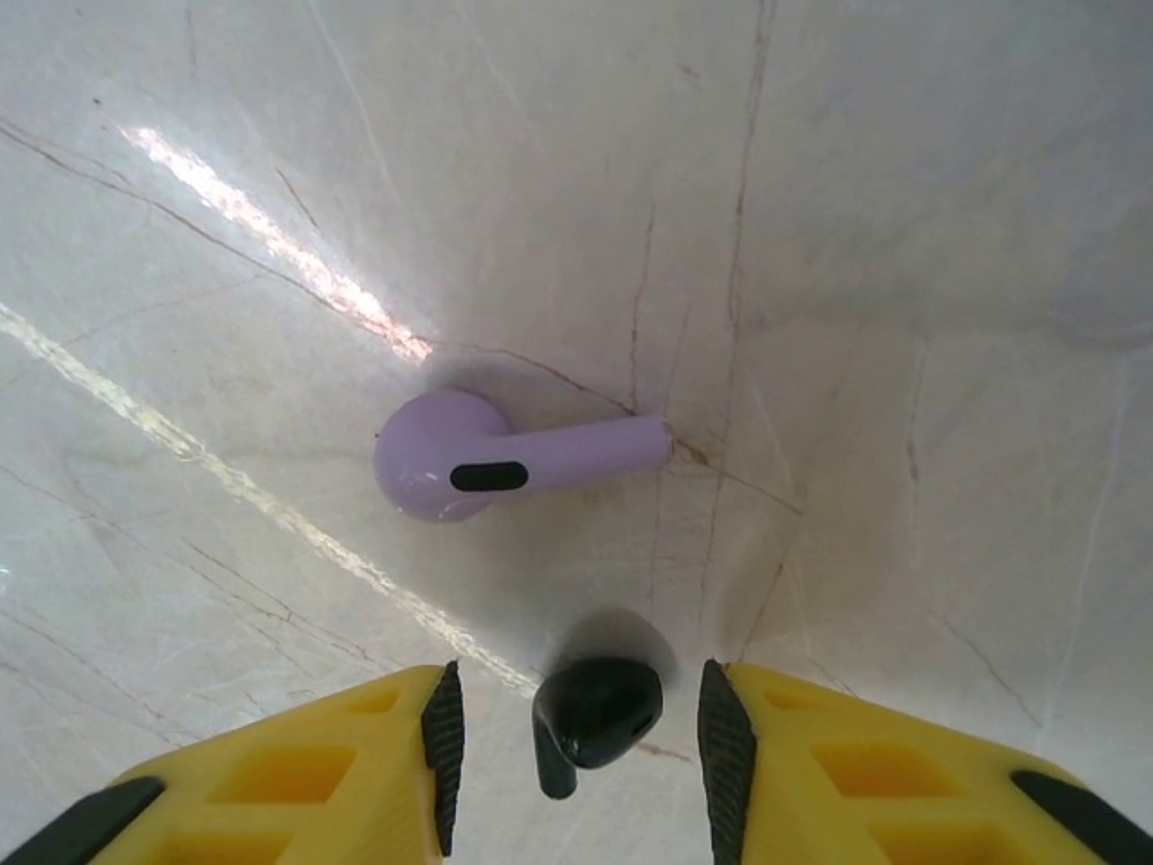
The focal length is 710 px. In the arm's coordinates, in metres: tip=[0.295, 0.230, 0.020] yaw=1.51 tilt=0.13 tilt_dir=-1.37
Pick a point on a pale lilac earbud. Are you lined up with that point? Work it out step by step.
Pale lilac earbud: pixel (489, 460)
Where the gripper would land: (581, 690)
Offset right in the image ≈ -0.007 m
Offset up in the image ≈ 0.039 m
Image right, in the arm's axes = (cos(yaw), sin(yaw)) = (cos(1.51), sin(1.51)) = (0.061, 0.998)
Image up, in the arm's axes = (-sin(yaw), cos(yaw)) = (-0.998, 0.061)
Move = offset right · image right + offset up · image up = -0.007 · (0.061, 0.998) + 0.039 · (-0.998, 0.061) = (-0.039, -0.005) m
New position = tip + move = (0.295, 0.230) + (-0.039, -0.005) = (0.256, 0.225) m
Length of the move = √((-0.039)² + (-0.005)²) = 0.039 m
Lined up (within 0.02 m)? 0.039 ≥ 0.02, so no
